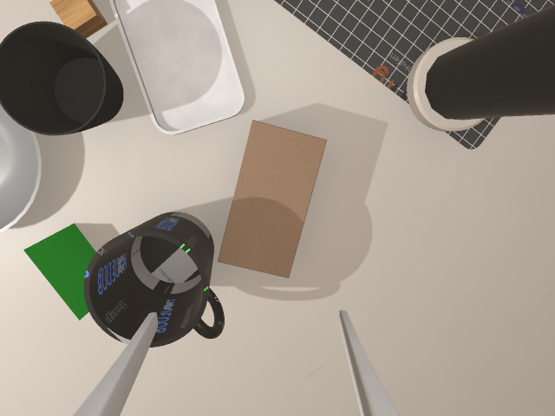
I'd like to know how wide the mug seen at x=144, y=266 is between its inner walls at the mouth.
9 cm

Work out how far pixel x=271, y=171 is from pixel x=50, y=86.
22 cm

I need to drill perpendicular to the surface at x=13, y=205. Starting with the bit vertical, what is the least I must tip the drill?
41°

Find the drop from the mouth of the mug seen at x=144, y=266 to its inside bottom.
12 cm

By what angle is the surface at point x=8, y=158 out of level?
0°

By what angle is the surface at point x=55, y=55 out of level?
81°

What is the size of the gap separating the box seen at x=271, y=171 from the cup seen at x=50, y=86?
12 cm

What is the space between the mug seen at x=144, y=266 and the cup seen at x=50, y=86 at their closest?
9 cm

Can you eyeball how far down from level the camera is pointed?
80°

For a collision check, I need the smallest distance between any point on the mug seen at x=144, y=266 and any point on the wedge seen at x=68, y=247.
3 cm

